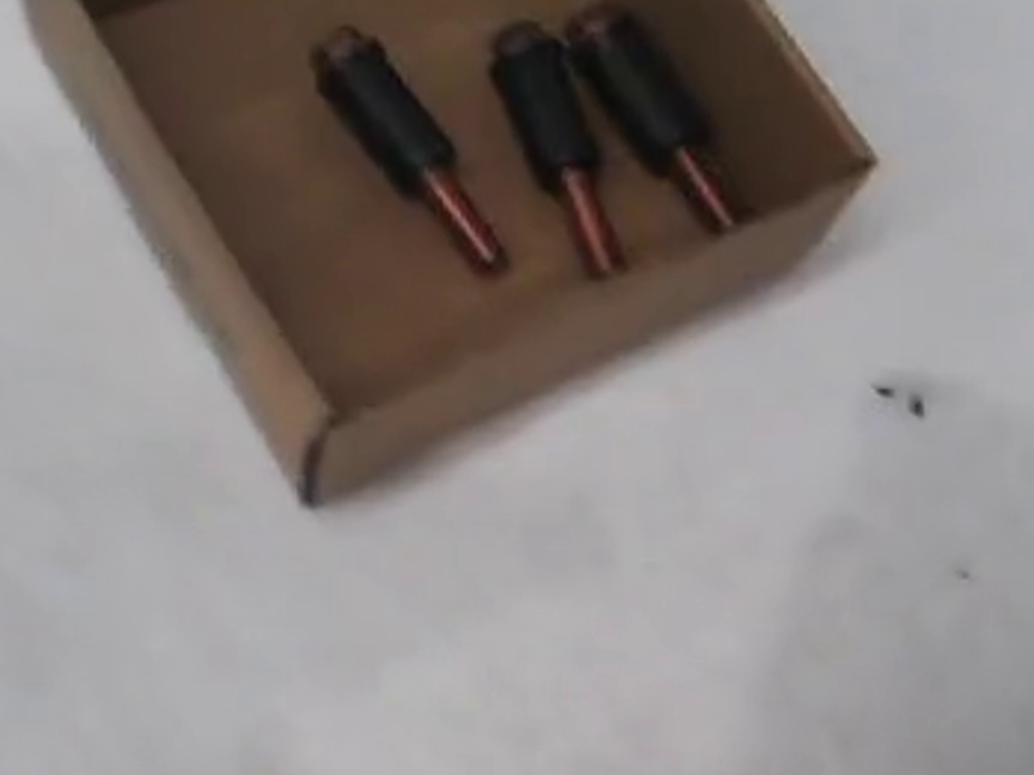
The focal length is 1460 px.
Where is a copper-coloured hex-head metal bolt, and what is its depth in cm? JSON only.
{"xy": [361, 81], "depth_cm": 37.0}
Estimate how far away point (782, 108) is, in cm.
35.4
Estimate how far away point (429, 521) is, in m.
0.35
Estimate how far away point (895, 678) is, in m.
0.35
